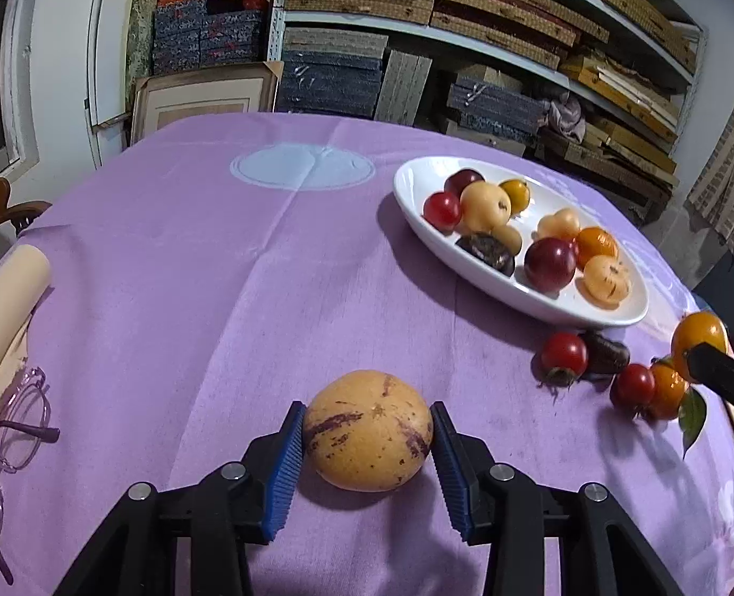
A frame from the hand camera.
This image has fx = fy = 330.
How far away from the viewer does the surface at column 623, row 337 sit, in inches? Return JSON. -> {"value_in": 8.7}
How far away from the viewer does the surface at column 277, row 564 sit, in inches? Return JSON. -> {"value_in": 3.4}
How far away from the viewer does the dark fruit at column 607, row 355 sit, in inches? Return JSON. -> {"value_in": 6.3}
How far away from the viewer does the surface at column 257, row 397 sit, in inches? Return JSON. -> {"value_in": 5.5}
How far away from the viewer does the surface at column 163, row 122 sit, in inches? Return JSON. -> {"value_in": 39.7}
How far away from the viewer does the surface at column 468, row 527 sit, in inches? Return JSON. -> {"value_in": 2.3}
